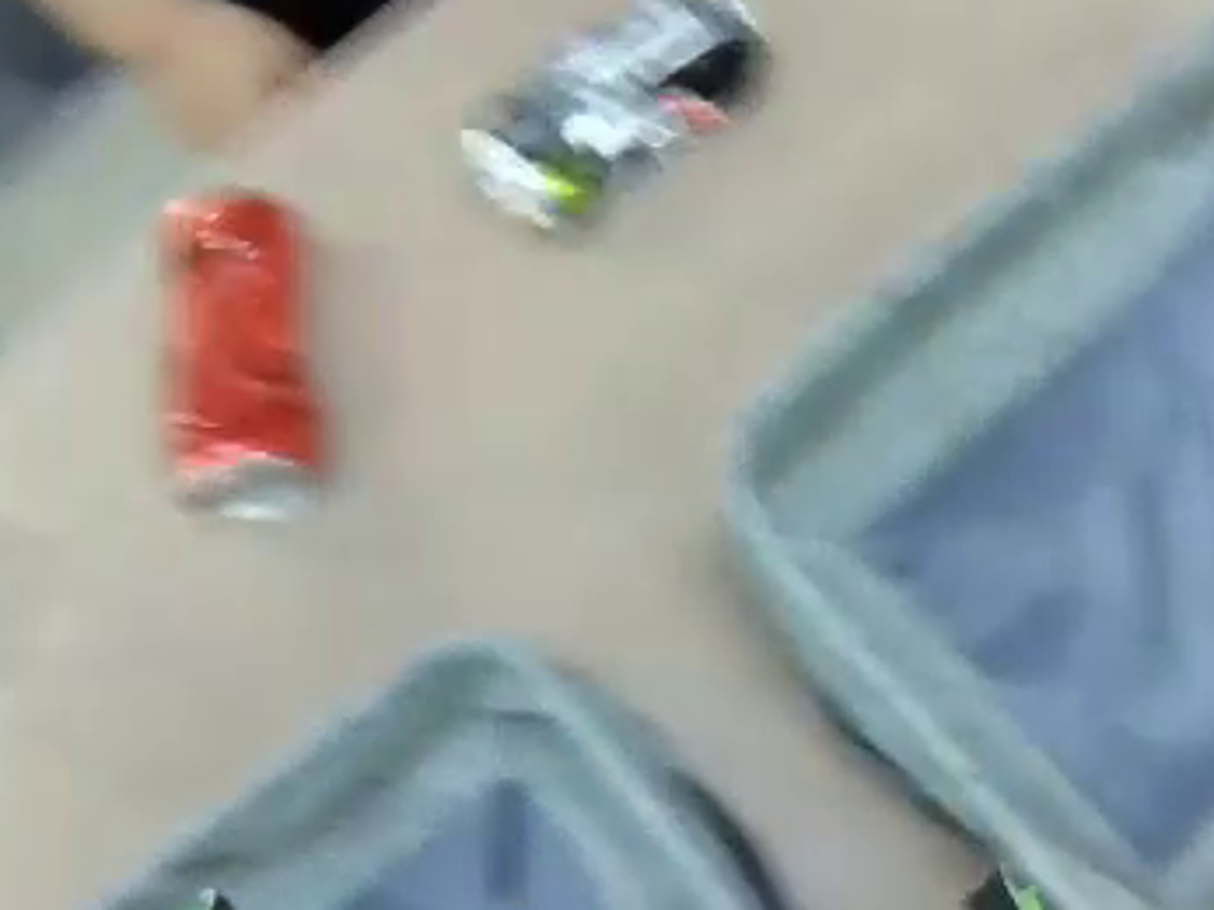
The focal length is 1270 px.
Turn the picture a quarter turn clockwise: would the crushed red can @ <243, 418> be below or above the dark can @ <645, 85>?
above
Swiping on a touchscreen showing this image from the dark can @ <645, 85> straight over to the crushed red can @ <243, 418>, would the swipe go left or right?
left
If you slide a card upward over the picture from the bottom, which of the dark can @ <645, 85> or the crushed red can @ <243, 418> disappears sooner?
the crushed red can
